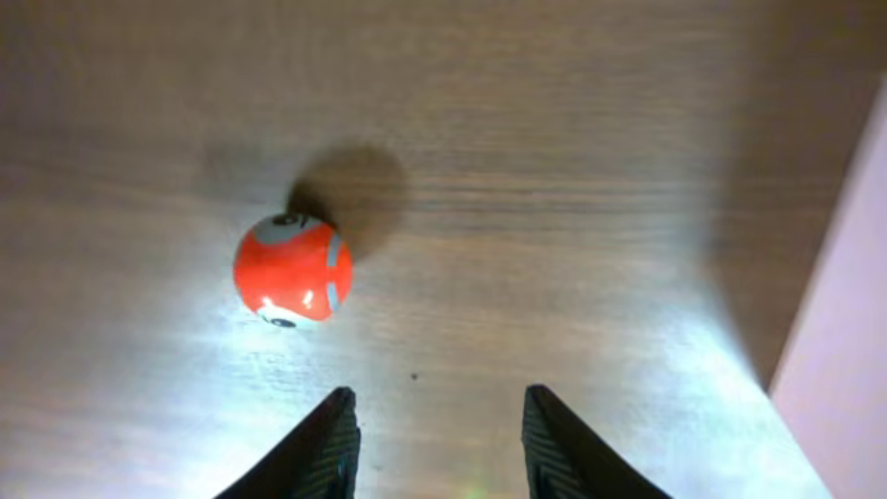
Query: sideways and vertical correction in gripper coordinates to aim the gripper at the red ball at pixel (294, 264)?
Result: 7.2 cm to the left, 2.9 cm down
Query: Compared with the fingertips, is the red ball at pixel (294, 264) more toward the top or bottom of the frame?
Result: Top
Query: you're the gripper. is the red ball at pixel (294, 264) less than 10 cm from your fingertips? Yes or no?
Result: No
